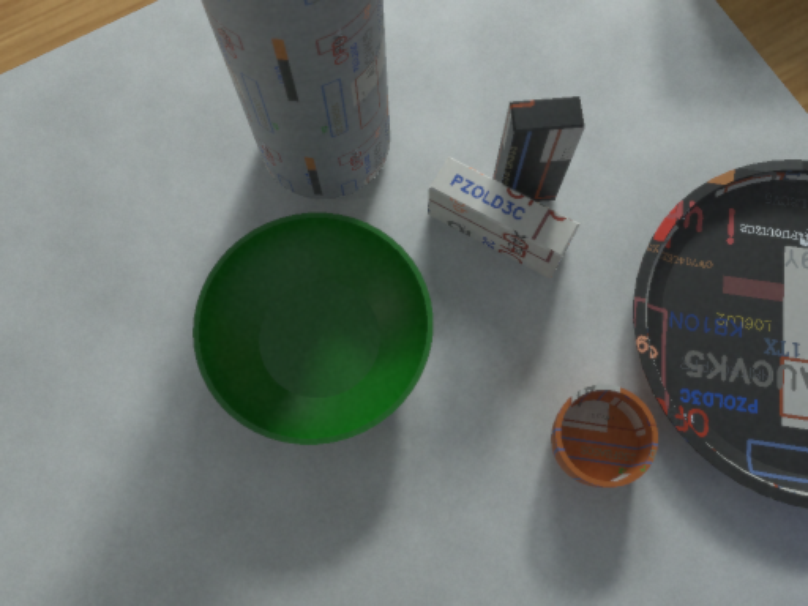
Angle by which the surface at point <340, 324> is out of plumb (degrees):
90
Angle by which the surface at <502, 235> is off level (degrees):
89
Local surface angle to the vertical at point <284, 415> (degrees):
45
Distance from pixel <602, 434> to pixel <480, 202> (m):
0.095
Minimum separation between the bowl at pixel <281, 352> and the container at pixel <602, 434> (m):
0.049
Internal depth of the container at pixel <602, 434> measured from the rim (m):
0.016
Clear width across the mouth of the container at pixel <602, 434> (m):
0.031
